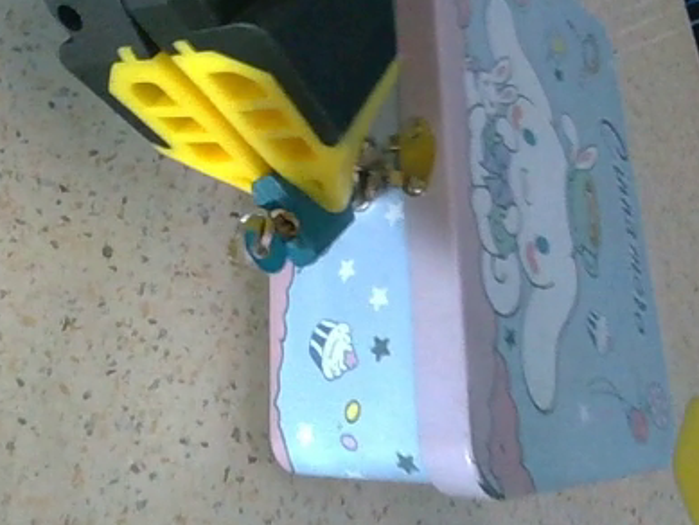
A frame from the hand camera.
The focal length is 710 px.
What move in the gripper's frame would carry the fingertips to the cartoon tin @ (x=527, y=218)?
right by 6.4 cm, down by 3.8 cm, forward by 12.0 cm
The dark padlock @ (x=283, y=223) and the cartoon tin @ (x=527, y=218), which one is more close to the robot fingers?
the dark padlock
